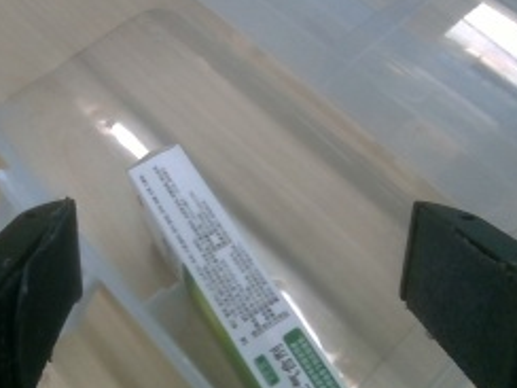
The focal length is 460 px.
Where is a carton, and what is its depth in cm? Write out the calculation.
Position in the image: (217, 259)
Edges: (216, 322), (273, 285)
Apparent size = sqrt((273 - 216)**2 + (322 - 285)**2) = 68 px
True size ~ 2.7 cm
Distance = focal length * true size / apparent size = 460 * 2.7 / 68 = 18.3 cm
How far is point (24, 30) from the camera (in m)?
0.367
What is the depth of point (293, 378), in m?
0.171
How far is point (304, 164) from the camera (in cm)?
31.7
